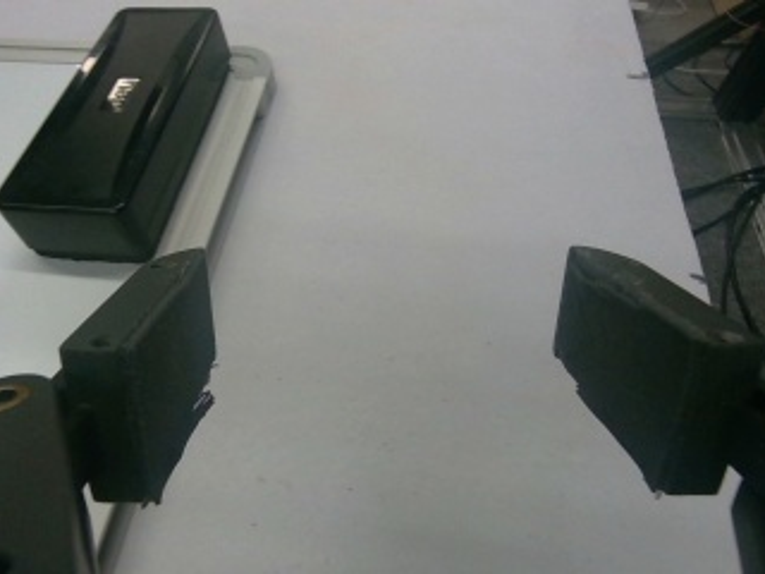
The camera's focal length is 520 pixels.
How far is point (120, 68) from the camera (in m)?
0.213
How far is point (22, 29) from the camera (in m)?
0.306
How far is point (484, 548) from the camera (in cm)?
14.5
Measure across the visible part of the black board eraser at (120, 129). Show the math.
True span ≈ 5.4 cm
Opposite edges: (59, 103), (193, 160)
Span in pixels = √((193 − 59)² + (160 − 103)²) = 146 px
